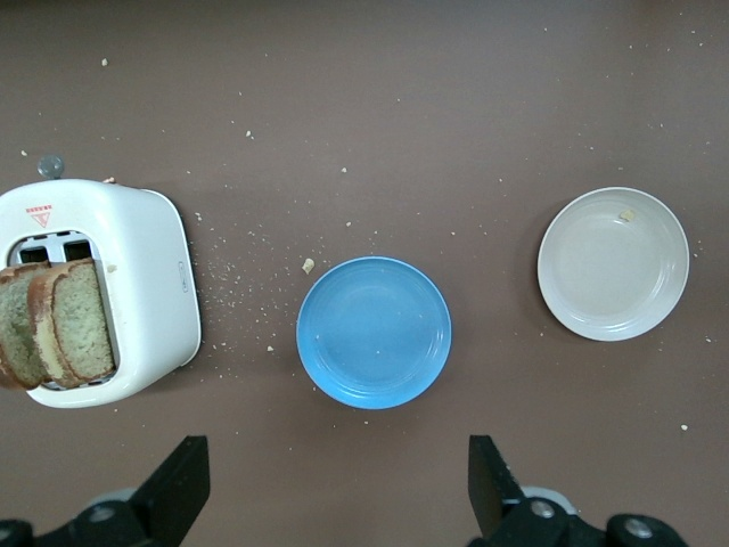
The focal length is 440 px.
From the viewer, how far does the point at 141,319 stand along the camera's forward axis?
1.420ft

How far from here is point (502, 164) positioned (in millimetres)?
569

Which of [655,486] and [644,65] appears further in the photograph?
[655,486]

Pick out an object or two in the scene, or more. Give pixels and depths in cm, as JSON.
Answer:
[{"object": "beige plate", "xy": [613, 264], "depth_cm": 57.3}, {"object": "white toaster", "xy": [137, 274], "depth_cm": 43.4}, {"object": "blue plate", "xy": [374, 332], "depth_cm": 58.1}]

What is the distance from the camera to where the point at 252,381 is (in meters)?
0.59

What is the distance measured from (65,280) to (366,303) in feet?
1.08

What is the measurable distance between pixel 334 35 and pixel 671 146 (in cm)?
45.8

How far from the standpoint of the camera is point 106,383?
1.407 feet

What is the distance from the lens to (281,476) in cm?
60.3

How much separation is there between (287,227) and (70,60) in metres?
0.34

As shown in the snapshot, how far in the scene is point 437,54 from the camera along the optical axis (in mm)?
557

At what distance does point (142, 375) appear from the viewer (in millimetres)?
439

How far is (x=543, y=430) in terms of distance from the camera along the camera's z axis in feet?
1.97

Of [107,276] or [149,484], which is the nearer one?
[149,484]

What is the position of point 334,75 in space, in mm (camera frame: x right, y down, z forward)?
(-43, -257, 558)

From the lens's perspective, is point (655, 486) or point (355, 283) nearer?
point (355, 283)

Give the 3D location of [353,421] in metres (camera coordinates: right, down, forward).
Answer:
(-0.020, 0.193, 0.597)

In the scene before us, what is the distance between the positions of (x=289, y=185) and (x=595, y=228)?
39.9 cm
